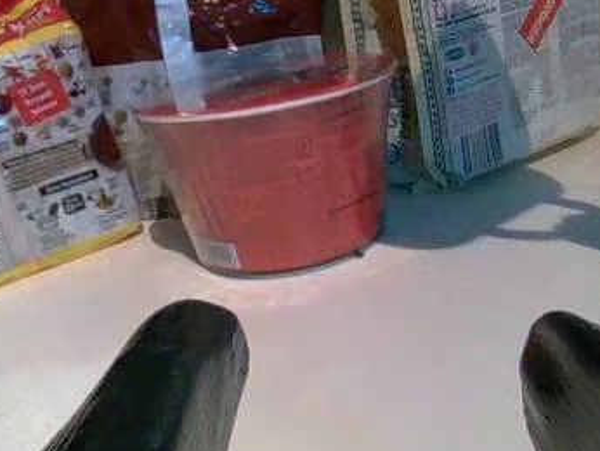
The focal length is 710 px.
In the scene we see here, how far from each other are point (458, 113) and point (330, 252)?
0.107 metres

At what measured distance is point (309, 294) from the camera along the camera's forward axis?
31.8cm

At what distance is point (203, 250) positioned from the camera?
366mm

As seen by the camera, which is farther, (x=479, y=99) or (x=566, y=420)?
(x=479, y=99)

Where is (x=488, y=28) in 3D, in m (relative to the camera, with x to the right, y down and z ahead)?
(0.100, -0.104, 0.380)

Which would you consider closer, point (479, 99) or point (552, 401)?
point (552, 401)

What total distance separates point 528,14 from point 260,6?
0.149 metres

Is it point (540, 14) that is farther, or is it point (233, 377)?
point (540, 14)

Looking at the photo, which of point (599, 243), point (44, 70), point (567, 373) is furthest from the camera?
point (44, 70)

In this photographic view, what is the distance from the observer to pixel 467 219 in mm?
362

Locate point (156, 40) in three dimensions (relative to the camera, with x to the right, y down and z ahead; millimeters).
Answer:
(-79, -102, 407)

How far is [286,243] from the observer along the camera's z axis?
0.339 metres

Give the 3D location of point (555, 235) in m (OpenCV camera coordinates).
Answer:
(0.120, 0.005, 0.328)

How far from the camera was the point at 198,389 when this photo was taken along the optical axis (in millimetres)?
78

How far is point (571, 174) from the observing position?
0.397 metres

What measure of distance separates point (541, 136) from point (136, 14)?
242 mm

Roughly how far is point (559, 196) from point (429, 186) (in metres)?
0.072

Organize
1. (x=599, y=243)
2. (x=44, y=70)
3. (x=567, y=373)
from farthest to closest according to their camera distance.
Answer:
1. (x=44, y=70)
2. (x=599, y=243)
3. (x=567, y=373)

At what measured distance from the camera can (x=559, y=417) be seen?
91mm

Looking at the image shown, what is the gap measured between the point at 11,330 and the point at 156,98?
0.150 meters

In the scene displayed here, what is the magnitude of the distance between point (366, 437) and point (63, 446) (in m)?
0.156

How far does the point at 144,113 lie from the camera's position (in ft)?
1.167

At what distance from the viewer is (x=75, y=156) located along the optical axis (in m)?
0.398
